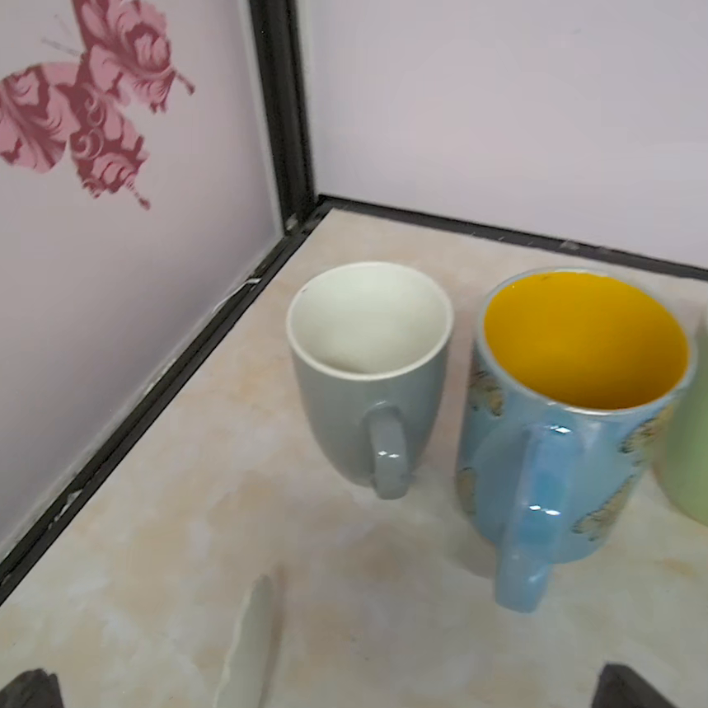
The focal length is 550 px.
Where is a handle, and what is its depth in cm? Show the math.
Pixel: (538, 522)
Opposite edges: (514, 610), (562, 427)
Apparent size = sqrt((562 - 514)^2 + (610 - 427)^2) = 189 px
Actual size ≈ 7.2 cm
Depth = focal length * actual size / apparent size = 550 * 7.2 / 189 = 21.0 cm
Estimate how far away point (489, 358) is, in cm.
21.8
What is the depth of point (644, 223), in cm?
44.9
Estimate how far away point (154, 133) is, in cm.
40.8
